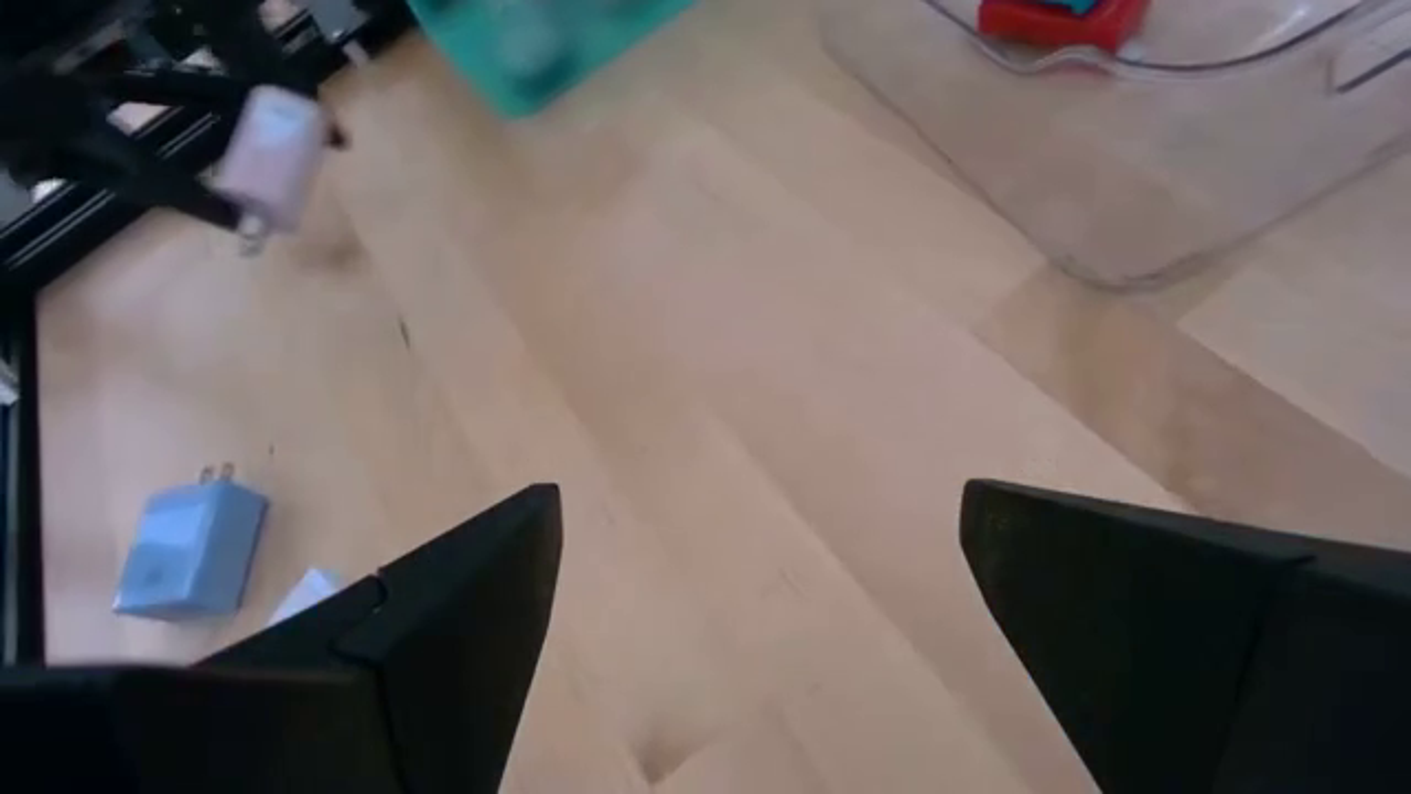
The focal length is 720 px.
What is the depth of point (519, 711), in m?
0.089
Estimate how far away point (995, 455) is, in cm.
24.7
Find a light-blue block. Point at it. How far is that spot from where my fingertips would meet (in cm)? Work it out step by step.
Where the fingertips would meet: pixel (771, 514), depth ≈ 10.9 cm
Light-blue block: pixel (199, 530), depth ≈ 31.6 cm
Forward = object depth - fingertip depth = 31.6 - 10.9 = 20.7 cm
Right of the fingertips ≈ -23.4 cm
Down from the fingertips ≈ 4.3 cm
Total distance = √(forward² + right² + down²) = √(20.7² + (-23.4)² + 4.3²) = 31.5 cm
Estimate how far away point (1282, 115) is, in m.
0.271
